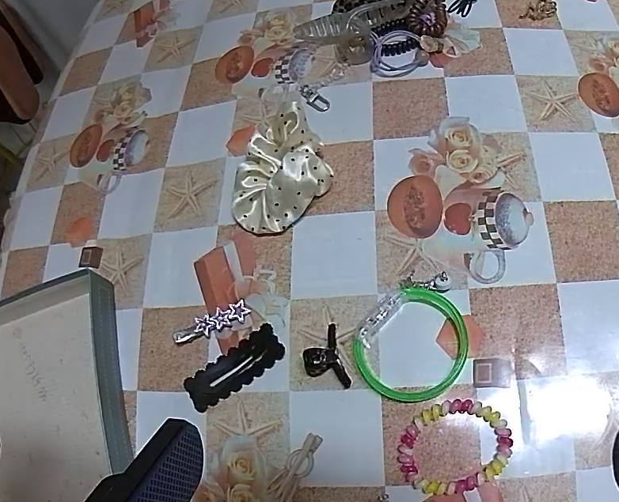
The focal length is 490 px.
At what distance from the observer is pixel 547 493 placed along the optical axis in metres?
0.257

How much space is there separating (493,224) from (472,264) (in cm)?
3.6

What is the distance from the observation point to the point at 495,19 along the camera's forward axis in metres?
0.416

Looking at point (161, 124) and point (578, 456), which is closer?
point (578, 456)

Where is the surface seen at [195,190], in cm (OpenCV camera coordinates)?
(-9.9, -5.2, 41.2)

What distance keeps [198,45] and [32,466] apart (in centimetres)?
44.3

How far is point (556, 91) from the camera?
1.212 feet

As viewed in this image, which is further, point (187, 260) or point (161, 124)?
point (161, 124)

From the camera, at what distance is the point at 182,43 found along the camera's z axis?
0.502 metres

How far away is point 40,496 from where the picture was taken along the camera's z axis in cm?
33.4

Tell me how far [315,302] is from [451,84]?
8.74 inches

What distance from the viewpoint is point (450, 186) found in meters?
0.356

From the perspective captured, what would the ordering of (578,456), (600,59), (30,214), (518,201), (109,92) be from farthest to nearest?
1. (109,92)
2. (30,214)
3. (600,59)
4. (518,201)
5. (578,456)

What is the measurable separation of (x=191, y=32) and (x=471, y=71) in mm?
311

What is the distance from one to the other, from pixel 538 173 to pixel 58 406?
0.435 metres

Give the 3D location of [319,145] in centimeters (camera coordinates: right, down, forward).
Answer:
(0.6, -8.3, 37.9)

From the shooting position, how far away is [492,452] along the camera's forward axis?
27.8 cm

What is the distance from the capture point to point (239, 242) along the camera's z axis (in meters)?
0.381

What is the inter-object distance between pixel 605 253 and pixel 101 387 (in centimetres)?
38.2

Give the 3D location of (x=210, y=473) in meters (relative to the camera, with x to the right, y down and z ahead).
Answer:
(-0.076, 0.155, 0.317)

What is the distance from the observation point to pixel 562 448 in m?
0.266

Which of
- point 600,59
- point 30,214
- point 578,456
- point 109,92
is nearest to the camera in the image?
point 578,456

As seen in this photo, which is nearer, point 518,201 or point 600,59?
point 518,201
